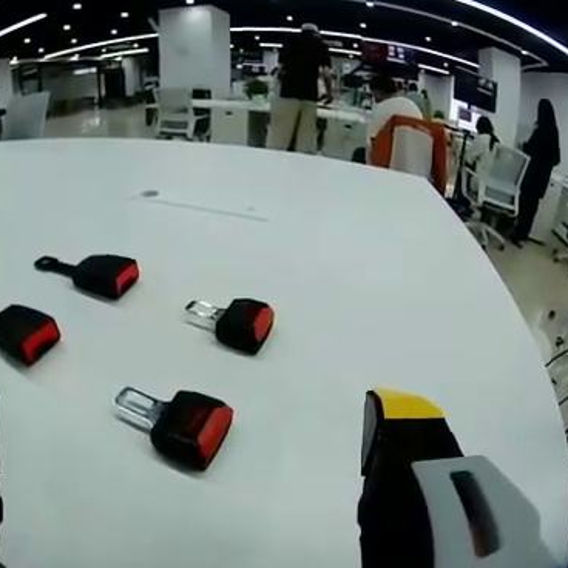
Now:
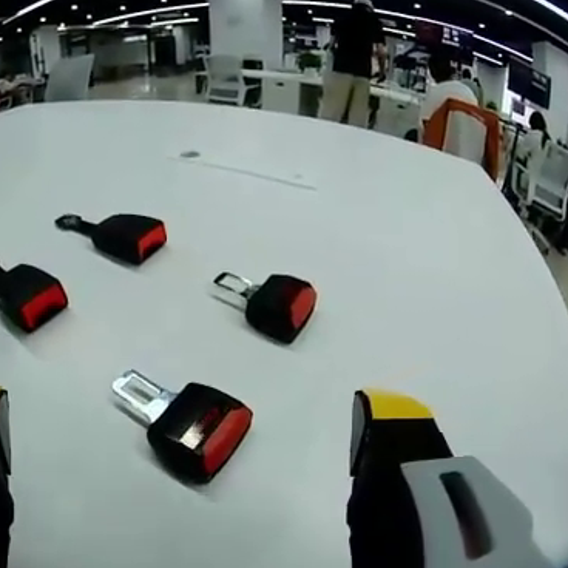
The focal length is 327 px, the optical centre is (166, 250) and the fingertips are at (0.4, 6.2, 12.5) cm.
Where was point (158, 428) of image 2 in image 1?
[157, 431]
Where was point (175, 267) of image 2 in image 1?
[148, 299]
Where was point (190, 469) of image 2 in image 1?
[189, 459]
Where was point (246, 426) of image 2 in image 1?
[228, 422]
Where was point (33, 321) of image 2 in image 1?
[32, 355]
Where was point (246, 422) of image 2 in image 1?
[228, 418]
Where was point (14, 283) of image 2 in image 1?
[10, 322]
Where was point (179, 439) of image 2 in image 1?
[177, 436]
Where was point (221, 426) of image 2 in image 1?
[209, 421]
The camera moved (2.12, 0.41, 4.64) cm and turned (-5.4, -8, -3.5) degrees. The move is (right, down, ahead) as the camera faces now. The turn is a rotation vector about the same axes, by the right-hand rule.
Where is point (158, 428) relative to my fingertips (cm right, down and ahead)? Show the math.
Match in image 1: (157, 431)
Lens distortion: significant, but it mostly cancels in the depth
Without the rotation = (157, 431) rotated by (5.4, 8, 3.5) degrees = (192, 394)
Shift in x = 192 − 158 = 34 px
Pixels from centre = 192 − 166 = 26 px
Depth = (focal length × move right − pixels from centre × move ahead) / shift = (327 × 2.12 − 26 × 4.64) / 34 = (693.24 − 120.64) / 34 = 572.6 / 34 = 16.8 cm
Right of the camera ≈ -0.5 cm
Down from the camera ≈ 10.2 cm
Offset = (right, down, depth) − fingertips = (-0.5, 10.2, 16.8) − (0.4, 6.2, 12.5) = (-0.9, 4.0, 4.3) cm
Between the fingers? no
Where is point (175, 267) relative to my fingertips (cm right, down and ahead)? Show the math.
Match in image 1: (148, 299)
Lens distortion: small
Without the rotation = (148, 299) rotated by (5.4, 8, 3.5) degrees = (192, 268)
Shift in x = 192 − 175 = 17 px
Pixels from centre = 192 − 166 = 26 px
Depth = (focal length × move right − pixels from centre × move ahead) / shift = (327 × 2.12 − 26 × 4.64) / 17 = (693.24 − 120.64) / 17 = 572.6 / 17 = 33.7 cm
Right of the camera = (x − centre x) × depth / focal length = (175 − 166) × 33.7 / 327 = 0.9 cm
Down from the camera = (y − centre y) × depth / focal length = (267 − 250) × 33.7 / 327 = 1.8 cm
Offset = (right, down, depth) − fingertips = (0.9, 1.8, 33.7) − (0.4, 6.2, 12.5) = (0.5, -4.4, 21.2) cm
Between the fingers? no
